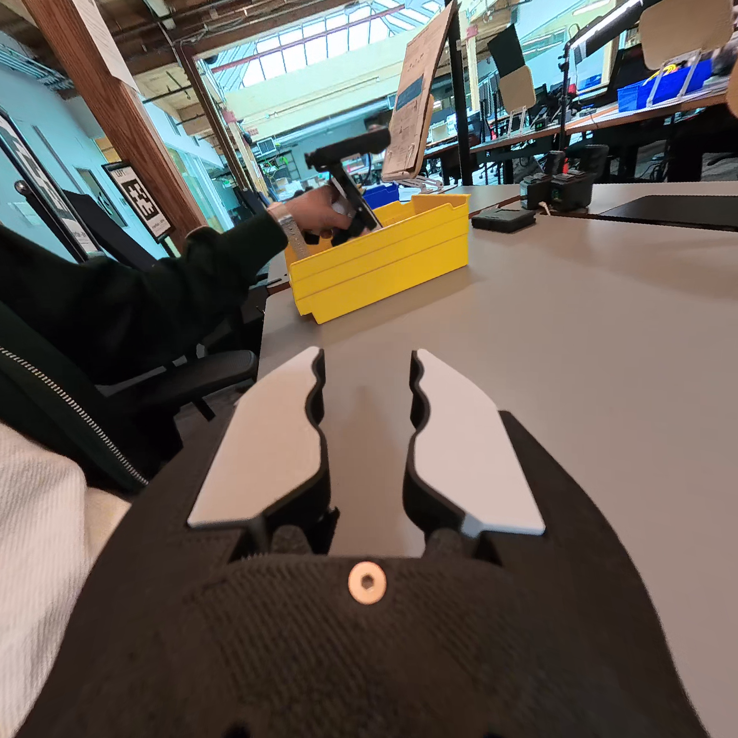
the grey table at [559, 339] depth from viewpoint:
0.291 m
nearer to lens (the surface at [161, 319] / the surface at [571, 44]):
The surface at [161, 319]
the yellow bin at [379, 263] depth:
0.460 m
